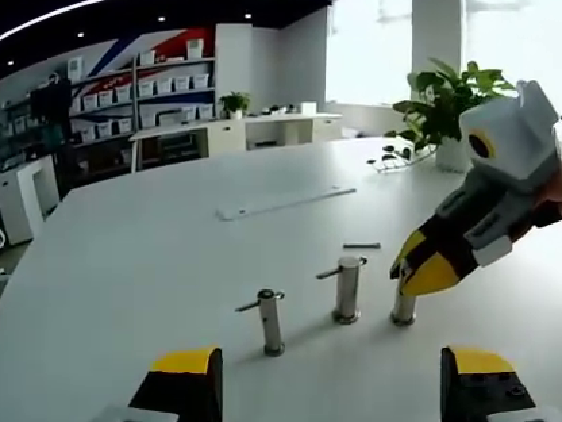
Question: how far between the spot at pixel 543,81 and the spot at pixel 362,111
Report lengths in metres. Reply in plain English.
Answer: Estimated: 2.45 metres.

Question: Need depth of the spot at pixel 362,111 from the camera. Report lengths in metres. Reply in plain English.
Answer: Its depth is about 3.64 metres.

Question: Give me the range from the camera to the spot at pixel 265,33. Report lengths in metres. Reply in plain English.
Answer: It's roughly 5.05 metres from the lens.

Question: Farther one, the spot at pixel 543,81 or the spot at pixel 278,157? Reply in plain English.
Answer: The spot at pixel 543,81, by depth.

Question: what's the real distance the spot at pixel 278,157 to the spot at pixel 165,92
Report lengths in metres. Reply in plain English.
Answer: Around 4.64 metres, point to point.

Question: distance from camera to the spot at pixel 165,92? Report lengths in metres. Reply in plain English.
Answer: About 4.60 metres.

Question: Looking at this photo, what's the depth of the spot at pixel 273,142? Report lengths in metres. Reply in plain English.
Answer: Its depth is about 4.65 metres.

